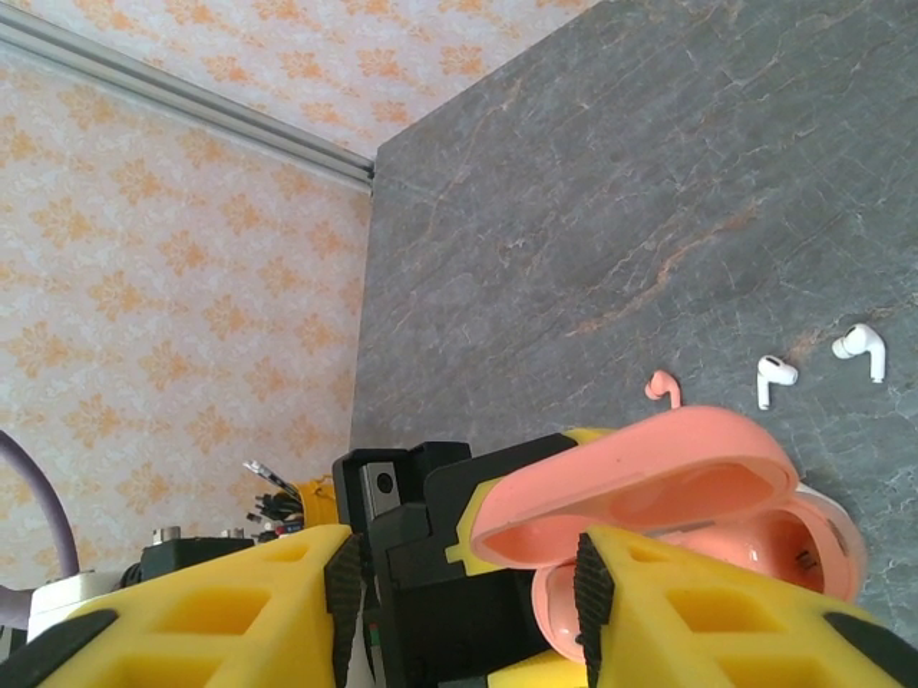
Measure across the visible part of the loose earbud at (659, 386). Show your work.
Actual span ≈ 2.5 cm
Endpoints: (648, 380), (681, 397)
Span in pixels = √((681 − 648)² + (397 − 380)²) = 37 px
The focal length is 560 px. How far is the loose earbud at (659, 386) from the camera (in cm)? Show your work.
Distance = focal length × actual span / span in pixels = 560 × 2.5 / 37 = 37.8 cm
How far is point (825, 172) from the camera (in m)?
0.347
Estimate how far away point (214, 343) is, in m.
0.709
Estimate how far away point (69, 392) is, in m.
0.604
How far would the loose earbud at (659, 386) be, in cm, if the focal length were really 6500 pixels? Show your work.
Distance = focal length × actual span / span in pixels = 6500 × 2.5 / 37 = 439.2 cm
